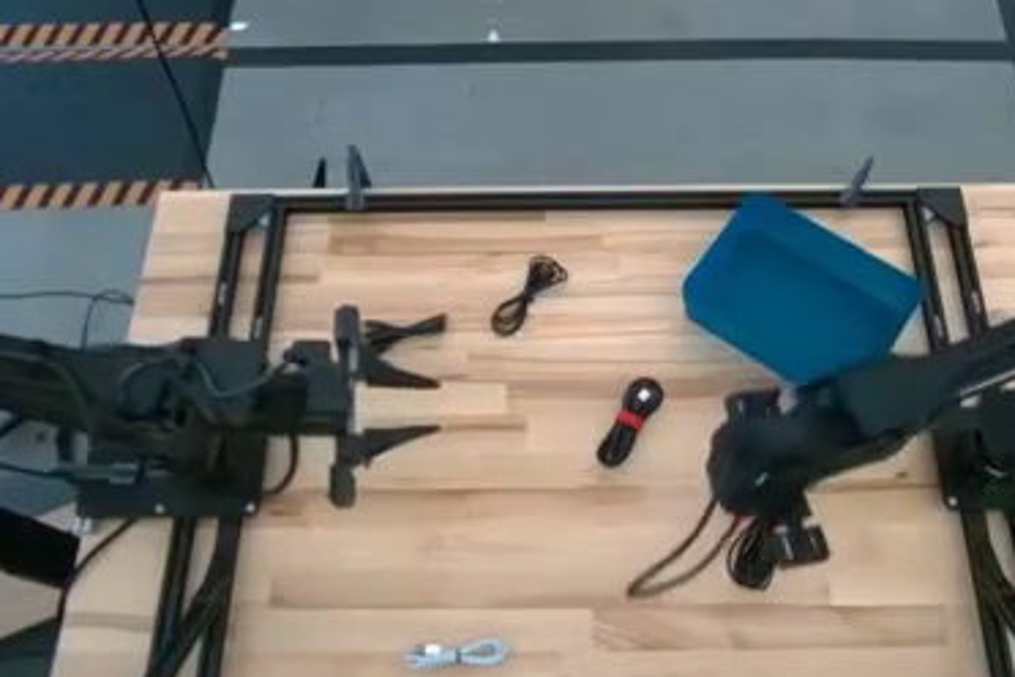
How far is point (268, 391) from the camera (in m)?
0.77
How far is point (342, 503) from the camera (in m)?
0.75
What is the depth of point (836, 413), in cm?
72.5
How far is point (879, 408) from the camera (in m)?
0.70
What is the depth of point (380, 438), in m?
0.79
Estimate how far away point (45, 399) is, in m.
0.84
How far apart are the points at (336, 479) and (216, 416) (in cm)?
11.2
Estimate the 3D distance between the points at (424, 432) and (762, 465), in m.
0.31
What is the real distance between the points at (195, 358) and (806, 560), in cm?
56.8
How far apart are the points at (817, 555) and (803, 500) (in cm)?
5.9
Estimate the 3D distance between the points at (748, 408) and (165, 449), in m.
0.59
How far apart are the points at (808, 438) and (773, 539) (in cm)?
14.1
